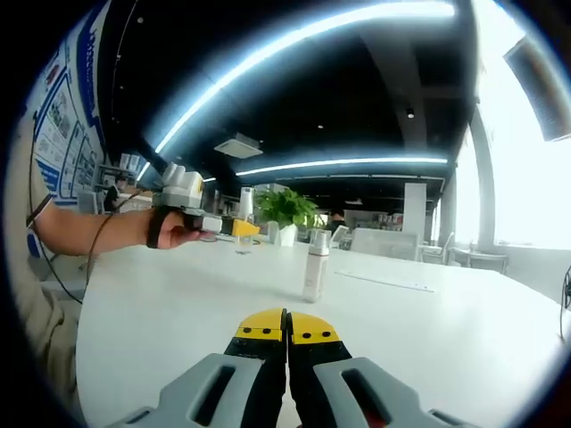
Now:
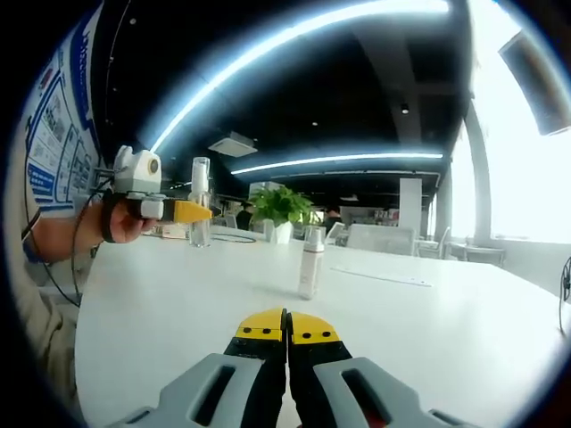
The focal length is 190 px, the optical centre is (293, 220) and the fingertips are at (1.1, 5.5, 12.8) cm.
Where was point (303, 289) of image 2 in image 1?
[308, 292]
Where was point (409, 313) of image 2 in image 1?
[412, 318]
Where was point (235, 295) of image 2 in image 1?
[240, 298]
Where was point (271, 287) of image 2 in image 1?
[274, 290]
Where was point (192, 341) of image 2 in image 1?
[193, 342]
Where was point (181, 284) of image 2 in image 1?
[187, 286]
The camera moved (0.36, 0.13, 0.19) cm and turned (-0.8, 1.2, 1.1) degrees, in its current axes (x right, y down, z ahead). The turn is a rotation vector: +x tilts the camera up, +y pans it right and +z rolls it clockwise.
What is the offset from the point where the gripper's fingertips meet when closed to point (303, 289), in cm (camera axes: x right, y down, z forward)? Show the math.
In image 1: (308, 292)
Lens distortion: small
With the camera's turn undone = (308, 292) rotated by (0.8, -1.2, -1.1) degrees = (305, 289)
Parallax in x = 305 - 303 = 2 px, too small to triangulate
Estimated depth ≈ 29.7 cm
Right of the camera ≈ 1.7 cm
Down from the camera ≈ 11.4 cm
Offset = (right, down, depth) - fingertips = (1.7, 11.4, 29.7) - (1.1, 5.5, 12.8) = (0.6, 5.9, 16.9) cm
Would the fingertips close on that exact spot? no
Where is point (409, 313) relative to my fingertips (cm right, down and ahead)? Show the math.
In image 1: (412, 318)
Lens distortion: too large to triangulate
Estimated depth ≈ 22.7 cm
Right of the camera ≈ 17.8 cm
Down from the camera ≈ 14.4 cm
Offset = (right, down, depth) - fingertips = (17.8, 14.4, 22.7) - (1.1, 5.5, 12.8) = (16.7, 8.9, 9.9) cm
Would the fingertips close on that exact spot? no
